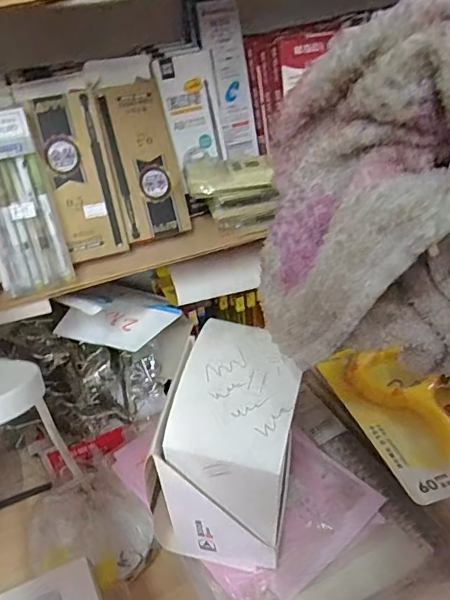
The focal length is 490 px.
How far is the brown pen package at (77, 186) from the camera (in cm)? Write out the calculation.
Opposite edges: (54, 93), (103, 257)
Physical span ≈ 16.4 cm
Span in pixels = sqrt((103 - 54)^2 + (257 - 93)^2) = 171 px
Distance = focal length * physical span / span in pixels = 490 * 16.4 / 171 = 47.0 cm
